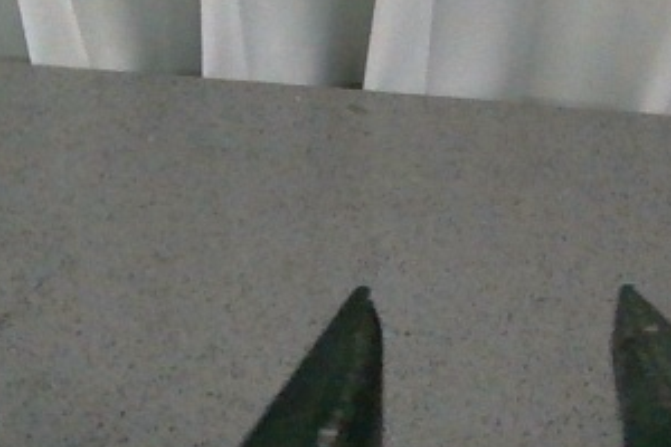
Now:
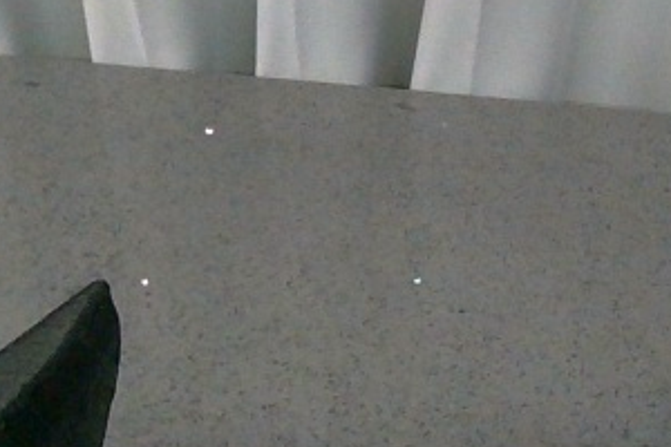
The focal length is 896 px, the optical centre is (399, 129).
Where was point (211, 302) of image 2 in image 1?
[144, 329]
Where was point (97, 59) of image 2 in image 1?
[36, 60]
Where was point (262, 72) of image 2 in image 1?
[209, 73]
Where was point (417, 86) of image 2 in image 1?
[369, 86]
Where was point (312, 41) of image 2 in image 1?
[260, 40]
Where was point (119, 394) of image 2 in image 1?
[43, 433]
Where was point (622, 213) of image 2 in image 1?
[579, 223]
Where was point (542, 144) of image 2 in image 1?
[498, 148]
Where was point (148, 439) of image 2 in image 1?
out of view
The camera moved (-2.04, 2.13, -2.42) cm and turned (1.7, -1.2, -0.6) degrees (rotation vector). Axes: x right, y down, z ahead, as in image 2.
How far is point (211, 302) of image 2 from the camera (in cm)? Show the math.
In image 1: (144, 329)
Lens distortion: small
Corrected for the turn = (144, 329) rotated by (-1.7, 1.2, 0.6) degrees = (160, 353)
Disparity in x = 160 - 211 = -51 px
Pixels from centre = 160 - 399 = -239 px
Depth = (focal length × move right - pixels from centre × move ahead) / disparity = (896 × (-2.04) - (-239) × (-2.42)) / (-51) = (-1827.84 - 578.38) / (-51) = -2406.22 / (-51) = 47.2 cm
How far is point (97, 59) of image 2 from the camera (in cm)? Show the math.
In image 1: (36, 60)
Lens distortion: small
Corrected for the turn = (36, 60) rotated by (-1.7, 1.2, 0.6) degrees = (59, 83)
Disparity in x = 59 - 97 = -38 px
Pixels from centre = 59 - 399 = -340 px
Depth = (focal length × move right - pixels from centre × move ahead) / disparity = (896 × (-2.04) - (-340) × (-2.42)) / (-38) = (-1827.84 - 822.8) / (-38) = -2650.64 / (-38) = 69.8 cm
